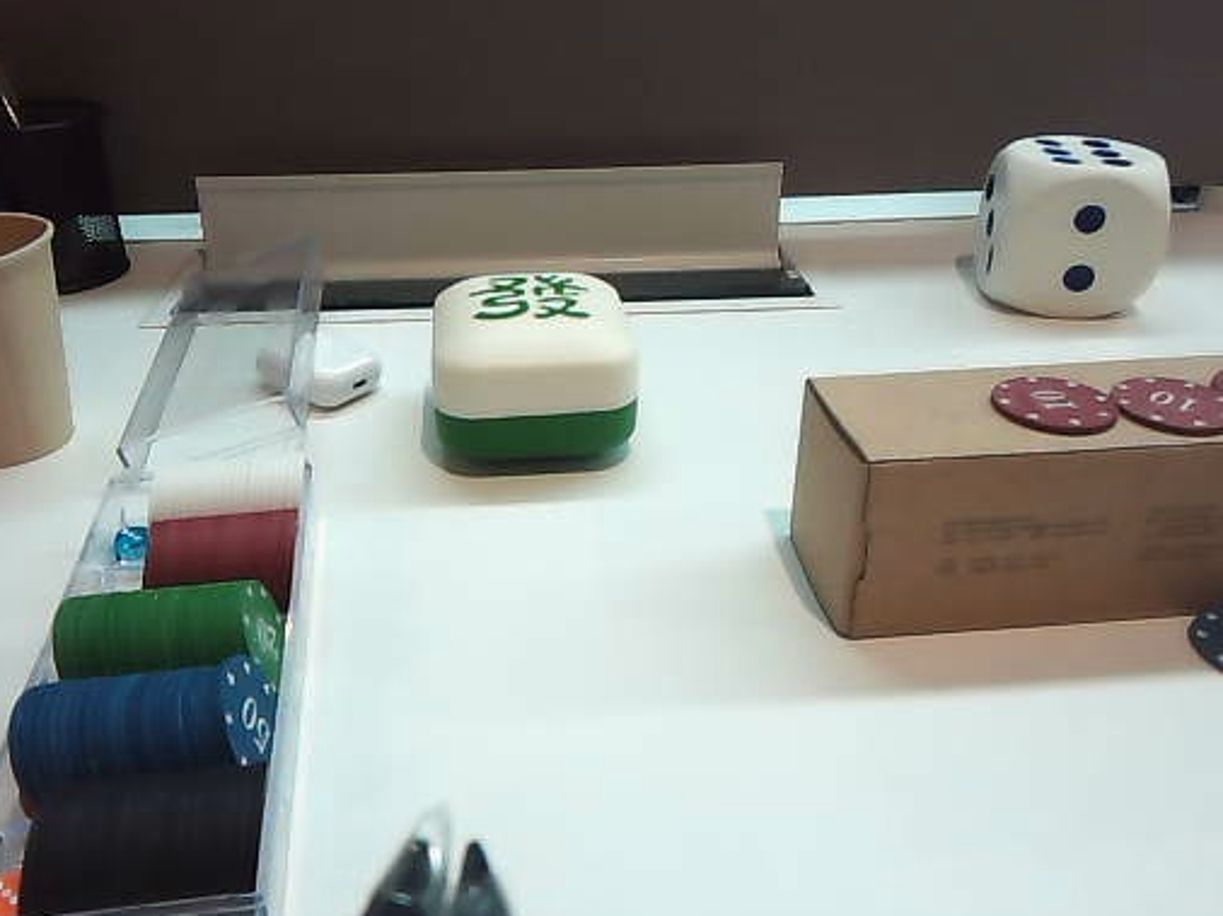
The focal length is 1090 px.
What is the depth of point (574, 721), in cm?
33.7
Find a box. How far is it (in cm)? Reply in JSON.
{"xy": [943, 516], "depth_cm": 34.9}
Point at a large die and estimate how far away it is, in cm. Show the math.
Position in the image: (1076, 209)
Edges: (1071, 136), (1071, 315)
Apparent size = 315 − 136 = 179 px
Physical size ≈ 10.1 cm
Depth = focal length × physical size ÷ apparent size = 1090 × 10.1 ÷ 179 = 61.5 cm
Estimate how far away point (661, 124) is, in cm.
72.4
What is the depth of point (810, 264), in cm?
69.0
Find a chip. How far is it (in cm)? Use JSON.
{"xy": [1040, 402], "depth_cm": 36.7}
